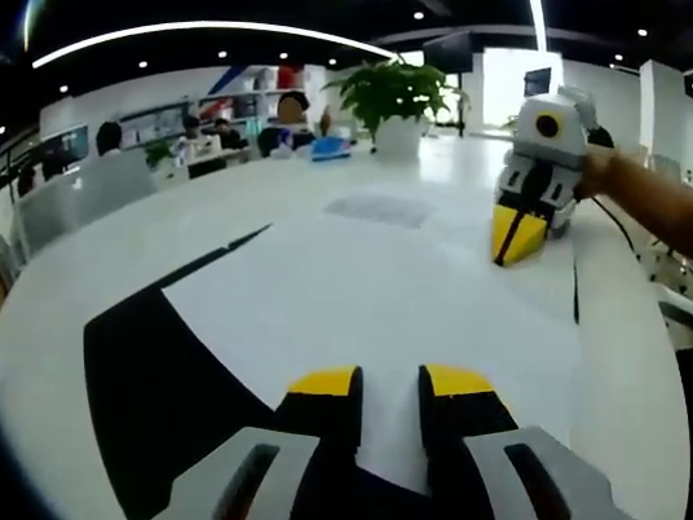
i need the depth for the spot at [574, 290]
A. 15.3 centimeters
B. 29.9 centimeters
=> A.
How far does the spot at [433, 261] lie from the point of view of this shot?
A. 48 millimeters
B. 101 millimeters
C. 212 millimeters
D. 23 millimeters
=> C.
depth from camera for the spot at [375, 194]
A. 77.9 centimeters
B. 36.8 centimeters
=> B.
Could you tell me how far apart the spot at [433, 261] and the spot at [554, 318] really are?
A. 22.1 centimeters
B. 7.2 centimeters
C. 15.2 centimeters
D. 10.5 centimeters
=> D.
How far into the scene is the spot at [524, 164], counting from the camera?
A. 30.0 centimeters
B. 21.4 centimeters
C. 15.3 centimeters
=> B.
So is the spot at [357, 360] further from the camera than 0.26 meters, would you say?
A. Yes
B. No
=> B.
